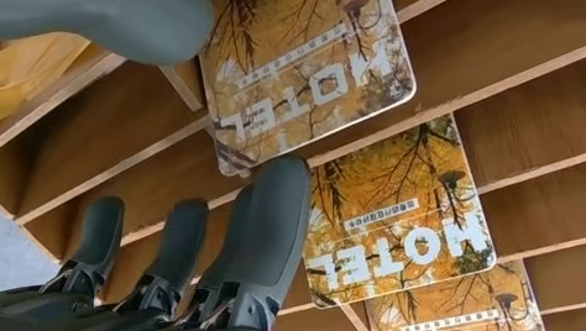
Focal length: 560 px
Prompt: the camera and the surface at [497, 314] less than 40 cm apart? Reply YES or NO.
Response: YES

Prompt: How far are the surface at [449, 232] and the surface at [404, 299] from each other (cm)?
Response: around 5.3 cm

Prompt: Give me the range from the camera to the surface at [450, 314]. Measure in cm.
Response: around 21.0 cm

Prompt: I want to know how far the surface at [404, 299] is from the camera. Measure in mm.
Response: around 217 mm

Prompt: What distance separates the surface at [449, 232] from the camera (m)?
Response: around 0.174 m

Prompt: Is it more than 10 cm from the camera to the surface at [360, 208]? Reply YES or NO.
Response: YES

